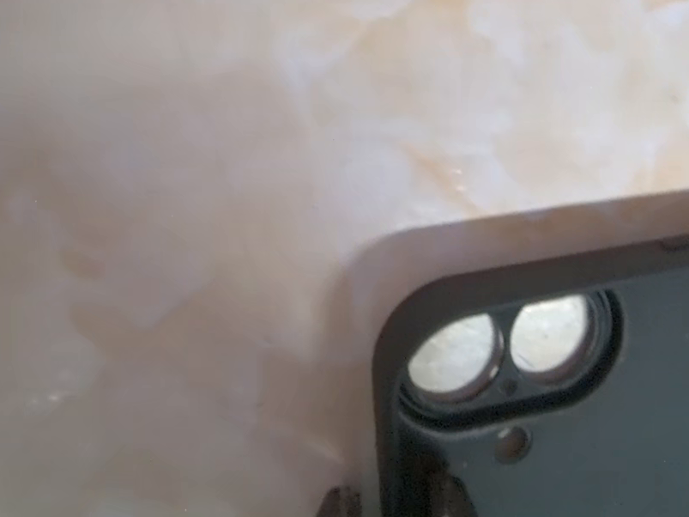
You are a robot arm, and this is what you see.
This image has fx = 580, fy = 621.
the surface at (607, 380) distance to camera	10.0 centimetres.
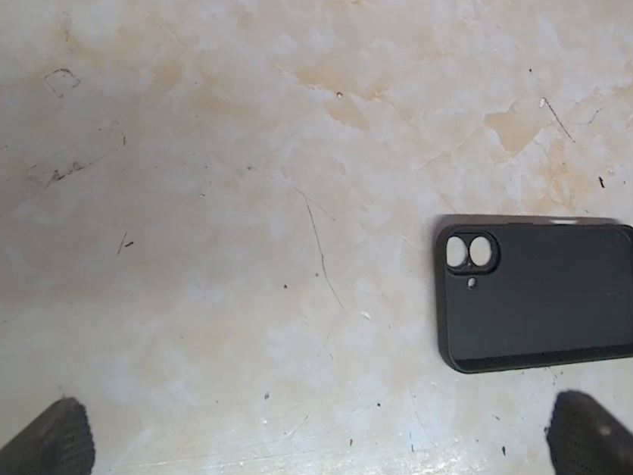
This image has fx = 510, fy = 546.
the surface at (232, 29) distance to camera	26.3 centimetres.
